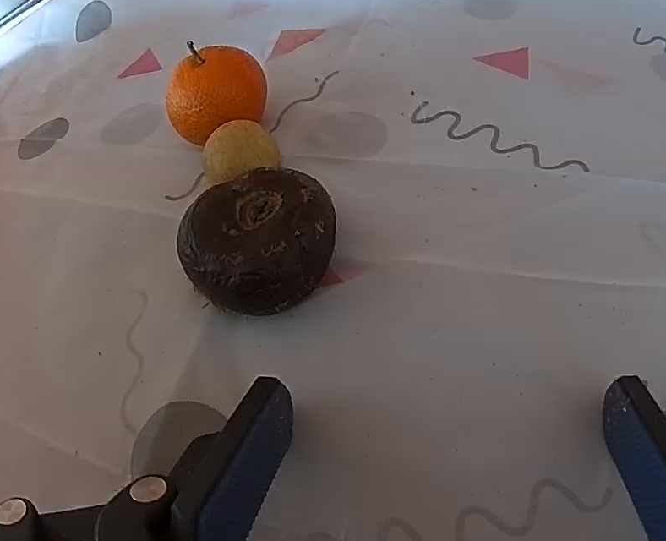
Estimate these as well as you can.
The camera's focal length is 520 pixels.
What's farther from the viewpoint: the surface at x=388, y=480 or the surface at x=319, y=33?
surface at x=319, y=33
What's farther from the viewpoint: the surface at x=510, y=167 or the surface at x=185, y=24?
surface at x=185, y=24
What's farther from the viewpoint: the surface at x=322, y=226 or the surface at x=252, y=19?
surface at x=252, y=19
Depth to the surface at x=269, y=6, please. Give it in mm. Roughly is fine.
263
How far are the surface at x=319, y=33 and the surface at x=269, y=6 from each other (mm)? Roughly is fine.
52
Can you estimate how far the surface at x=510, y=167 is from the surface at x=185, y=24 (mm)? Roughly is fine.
210
